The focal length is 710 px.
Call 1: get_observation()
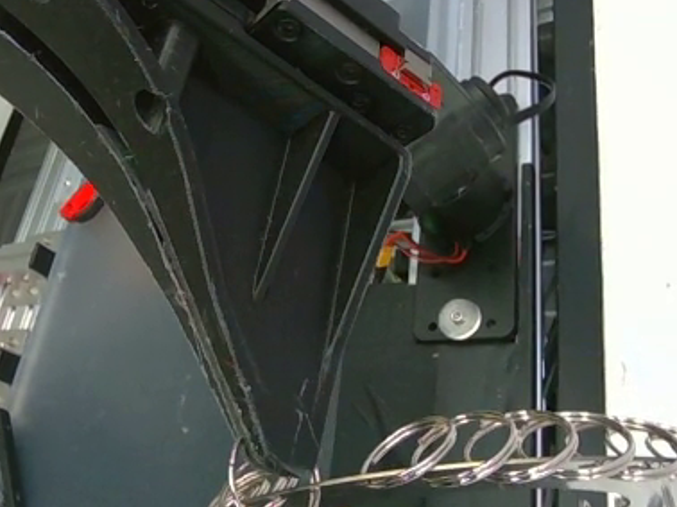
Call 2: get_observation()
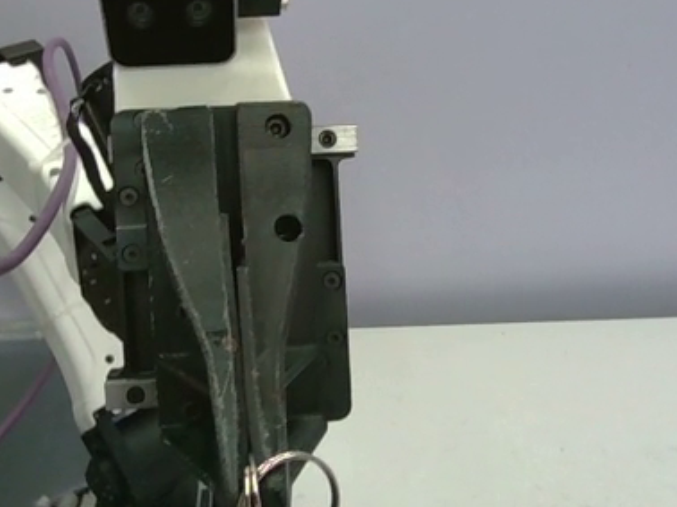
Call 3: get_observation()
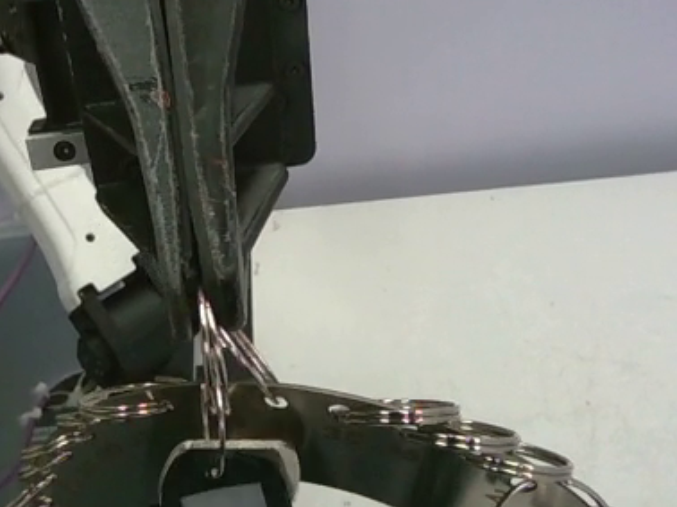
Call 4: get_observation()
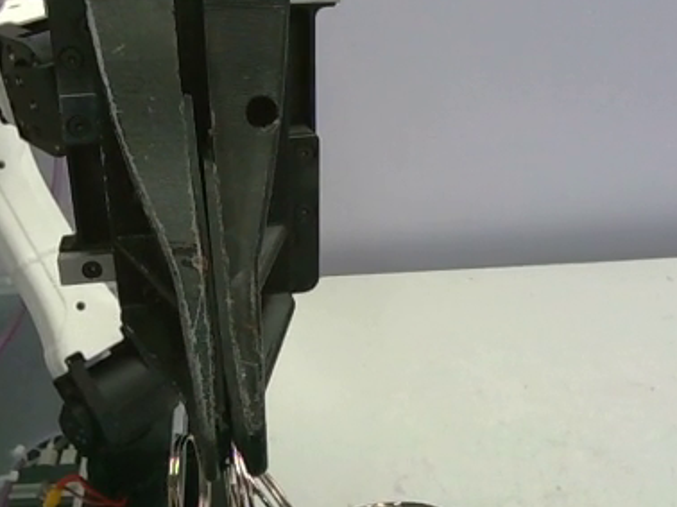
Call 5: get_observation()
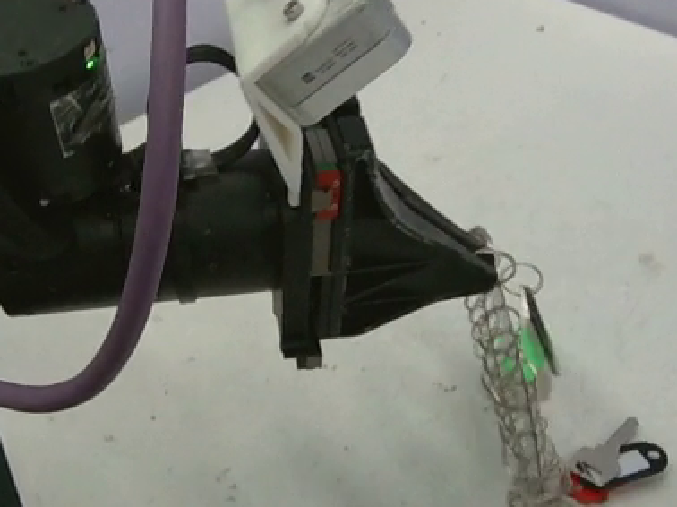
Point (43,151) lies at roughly 196 mm from the camera.
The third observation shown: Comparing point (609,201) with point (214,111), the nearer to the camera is point (214,111).
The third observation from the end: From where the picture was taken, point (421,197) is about 760 mm away.
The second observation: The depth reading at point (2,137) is 422 mm.
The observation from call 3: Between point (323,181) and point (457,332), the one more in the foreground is point (457,332).
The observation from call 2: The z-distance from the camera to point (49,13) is 603 mm.
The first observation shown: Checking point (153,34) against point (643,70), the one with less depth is point (153,34).
